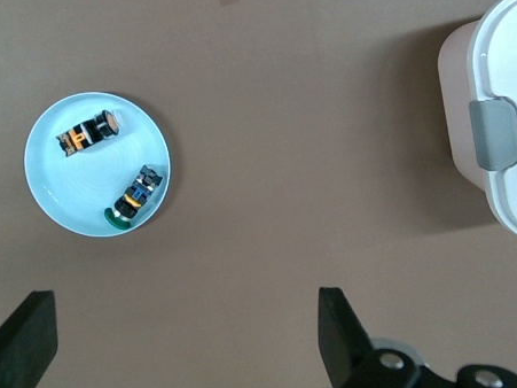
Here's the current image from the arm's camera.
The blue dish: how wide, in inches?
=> 7.3 inches
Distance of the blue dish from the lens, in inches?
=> 22.8 inches
